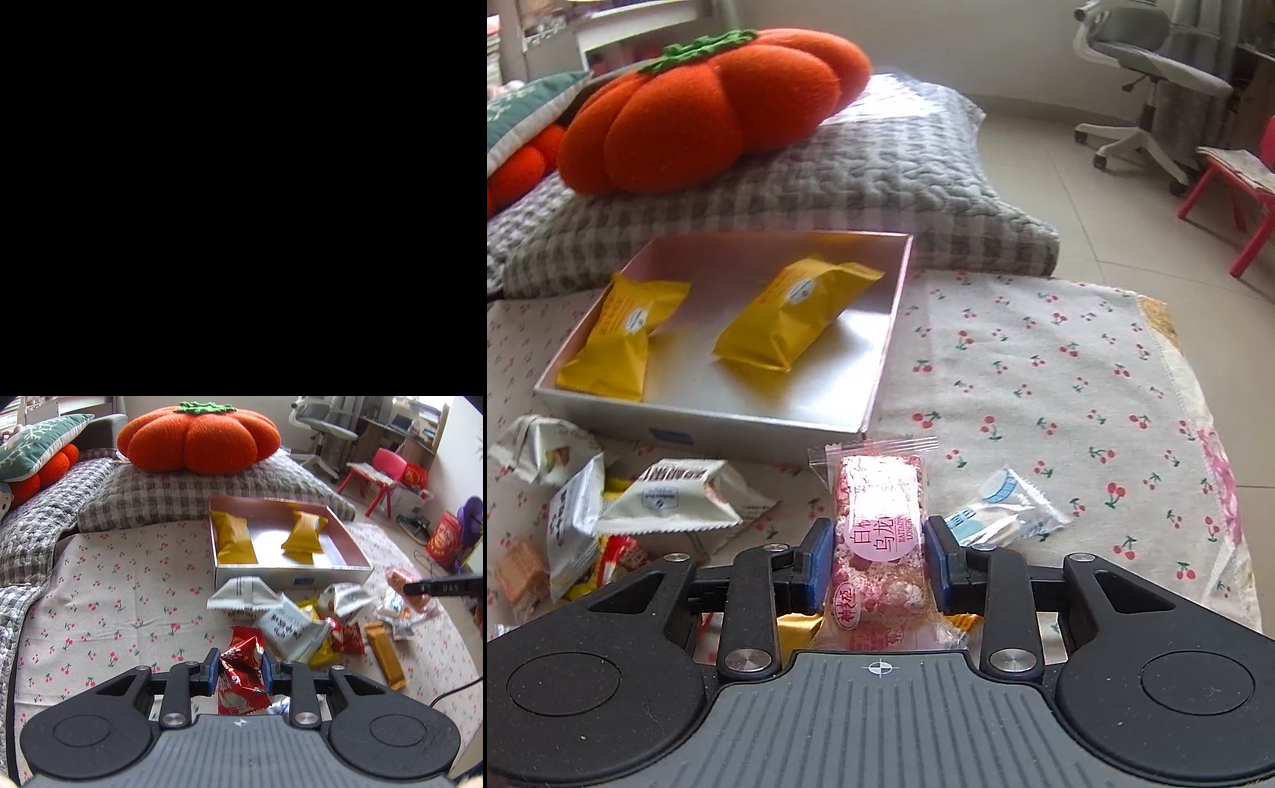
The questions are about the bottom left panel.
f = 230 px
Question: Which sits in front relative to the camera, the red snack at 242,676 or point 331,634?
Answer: The red snack at 242,676

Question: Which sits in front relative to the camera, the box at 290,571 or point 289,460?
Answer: The box at 290,571

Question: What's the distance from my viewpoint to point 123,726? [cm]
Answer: 5.2 centimeters

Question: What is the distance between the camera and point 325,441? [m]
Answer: 1.542 meters

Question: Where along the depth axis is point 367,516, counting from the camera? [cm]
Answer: 126.7 centimeters

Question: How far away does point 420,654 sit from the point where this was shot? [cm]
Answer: 27.1 centimeters

